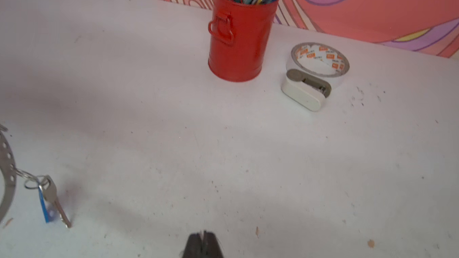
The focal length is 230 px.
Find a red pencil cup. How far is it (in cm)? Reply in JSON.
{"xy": [239, 24], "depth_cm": 29.8}
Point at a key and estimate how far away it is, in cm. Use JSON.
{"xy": [47, 188], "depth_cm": 20.8}
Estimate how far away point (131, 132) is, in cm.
29.9
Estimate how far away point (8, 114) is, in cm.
31.2
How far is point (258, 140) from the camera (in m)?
0.294
